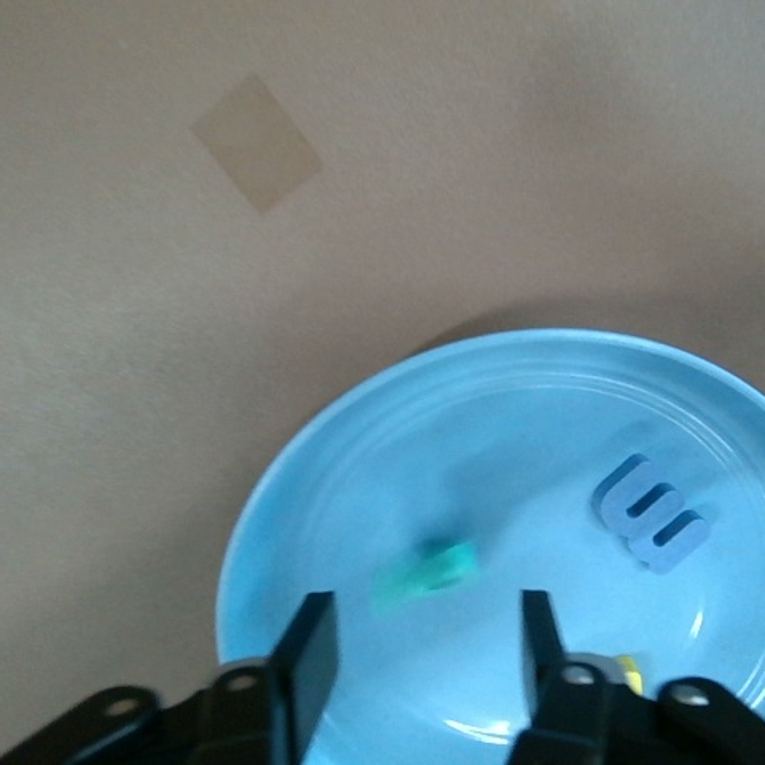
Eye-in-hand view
Operator: how much further forward from the gripper tips to the blue plate seen at (542, 399)
Robot: Approximately 26 millimetres
Operator: Left/right offset of the blue plate seen at (542, 399) with respect to the end effector?
Robot: Right 33 millimetres
